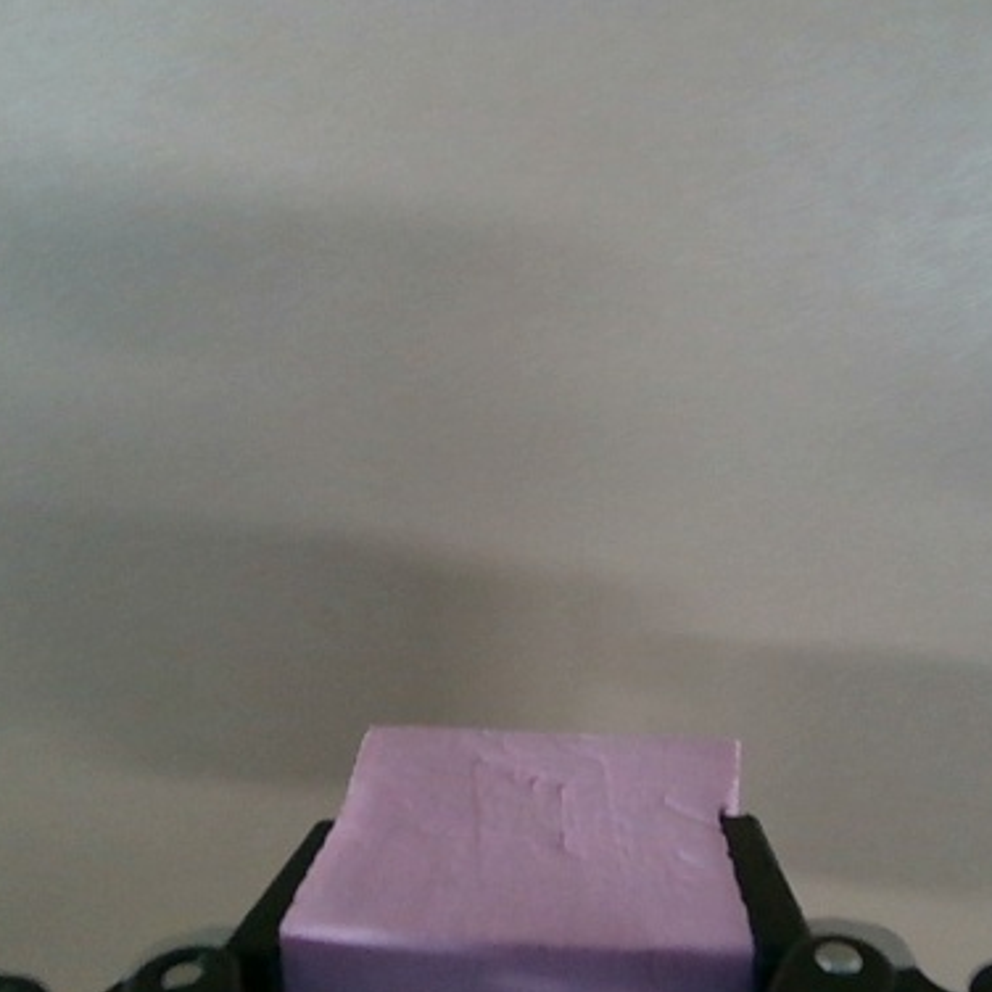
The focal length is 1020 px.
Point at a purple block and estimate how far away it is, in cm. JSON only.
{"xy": [521, 940], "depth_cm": 11.9}
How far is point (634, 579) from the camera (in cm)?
26.5
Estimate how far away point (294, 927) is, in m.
0.122
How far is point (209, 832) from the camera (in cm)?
28.8
